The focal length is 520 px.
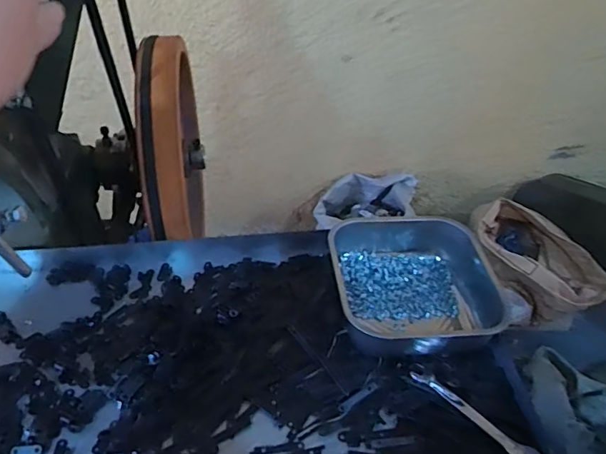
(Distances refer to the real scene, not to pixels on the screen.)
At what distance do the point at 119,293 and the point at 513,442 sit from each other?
465 mm

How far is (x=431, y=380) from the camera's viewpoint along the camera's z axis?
560 millimetres

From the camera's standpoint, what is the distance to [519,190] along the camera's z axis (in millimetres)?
1741

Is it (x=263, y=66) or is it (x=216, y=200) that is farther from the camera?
(x=216, y=200)

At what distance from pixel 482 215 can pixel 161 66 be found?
3.264 ft

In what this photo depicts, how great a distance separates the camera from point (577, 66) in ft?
4.725

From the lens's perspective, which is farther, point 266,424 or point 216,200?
point 216,200

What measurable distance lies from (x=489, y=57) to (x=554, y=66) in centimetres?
18.3

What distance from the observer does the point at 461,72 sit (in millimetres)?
1451

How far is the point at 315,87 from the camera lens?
4.688 feet

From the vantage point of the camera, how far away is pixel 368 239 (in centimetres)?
67.5

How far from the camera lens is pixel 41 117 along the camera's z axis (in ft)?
2.149

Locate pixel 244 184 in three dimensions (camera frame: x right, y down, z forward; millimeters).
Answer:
(-184, -132, 1604)

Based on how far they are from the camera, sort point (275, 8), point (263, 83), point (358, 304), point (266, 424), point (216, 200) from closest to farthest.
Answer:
point (266, 424) < point (358, 304) < point (275, 8) < point (263, 83) < point (216, 200)

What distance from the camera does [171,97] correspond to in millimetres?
684

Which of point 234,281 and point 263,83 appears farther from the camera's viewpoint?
point 263,83

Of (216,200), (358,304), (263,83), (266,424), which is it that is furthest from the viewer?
(216,200)

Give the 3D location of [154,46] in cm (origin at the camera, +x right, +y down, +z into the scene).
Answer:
(-20.9, -25.4, 71.6)

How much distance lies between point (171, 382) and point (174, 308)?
0.339 feet

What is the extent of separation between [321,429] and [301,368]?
0.067 metres

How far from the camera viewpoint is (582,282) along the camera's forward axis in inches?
59.84

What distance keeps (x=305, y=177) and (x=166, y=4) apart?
66.1 cm

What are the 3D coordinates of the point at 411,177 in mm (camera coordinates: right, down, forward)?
(330, -152, 1608)
